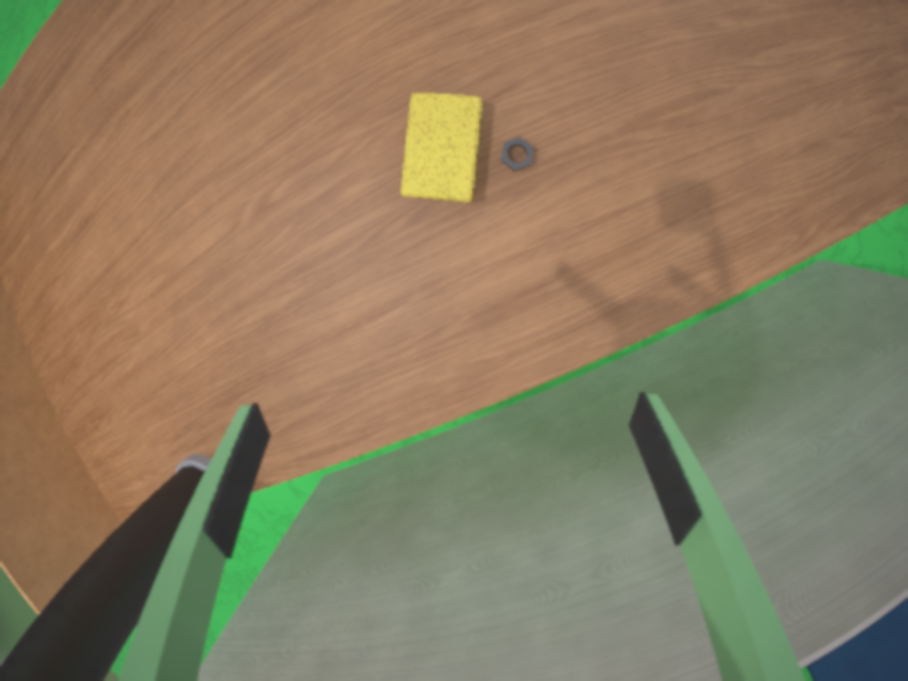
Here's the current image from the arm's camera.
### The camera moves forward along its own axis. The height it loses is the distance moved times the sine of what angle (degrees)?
73

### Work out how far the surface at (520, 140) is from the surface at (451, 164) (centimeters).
6.3

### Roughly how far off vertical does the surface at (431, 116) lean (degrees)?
90

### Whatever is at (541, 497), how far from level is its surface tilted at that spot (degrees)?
90

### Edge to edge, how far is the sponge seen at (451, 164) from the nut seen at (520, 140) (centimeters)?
2.0

